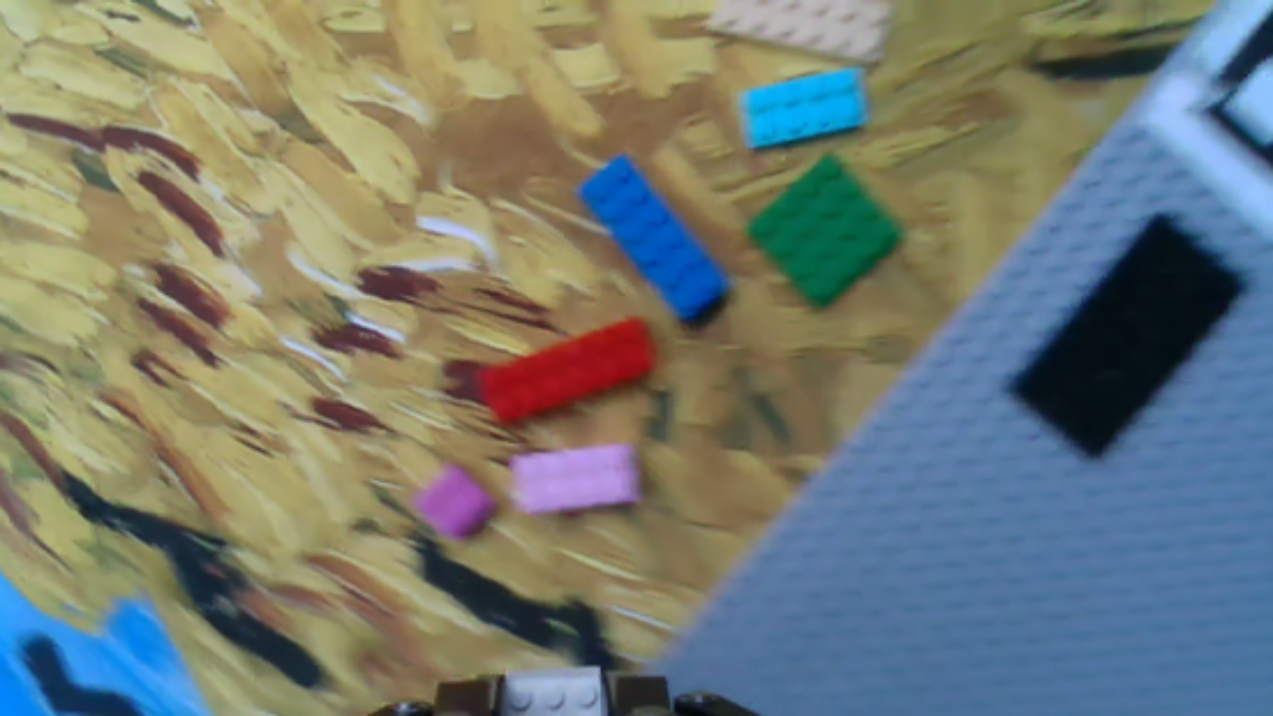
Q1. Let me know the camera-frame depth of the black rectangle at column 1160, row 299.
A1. I'd estimate 28.7 cm.

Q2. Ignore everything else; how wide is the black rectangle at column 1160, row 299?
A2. It measures about 3.0 cm.

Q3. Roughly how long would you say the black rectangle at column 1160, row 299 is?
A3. Looks like 6.2 cm.

